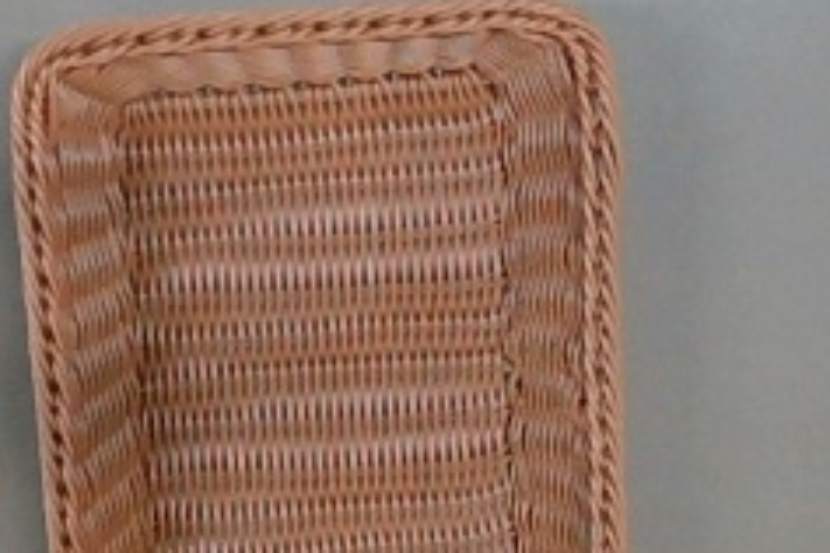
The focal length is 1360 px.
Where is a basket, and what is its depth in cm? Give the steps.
Position in the image: (323, 386)
Edge pixels: (39, 422), (623, 379)
Span in pixels = √((623 − 39)² + (422 − 379)²) = 586 px
Real span ≈ 24.3 cm
Distance from the camera = focal length × real span ÷ span in pixels = 1360 × 24.3 ÷ 586 = 56.4 cm
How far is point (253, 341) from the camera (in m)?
0.618
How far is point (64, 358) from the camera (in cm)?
57.1
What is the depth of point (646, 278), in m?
0.610
